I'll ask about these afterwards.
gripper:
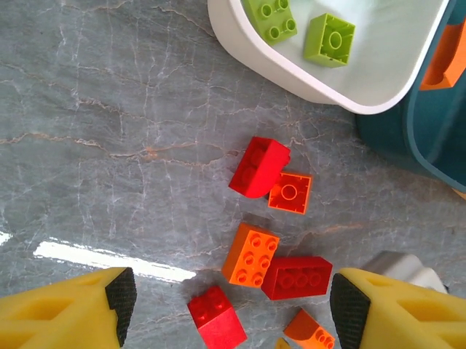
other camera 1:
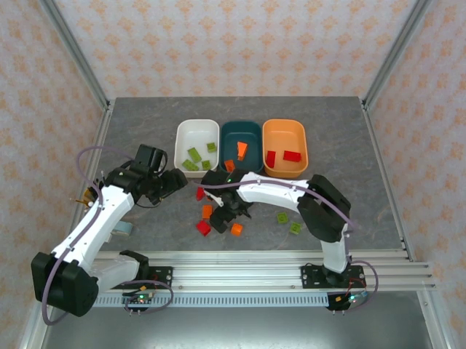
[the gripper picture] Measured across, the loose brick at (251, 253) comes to 36 mm.
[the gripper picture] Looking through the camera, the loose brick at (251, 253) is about 236 mm away.
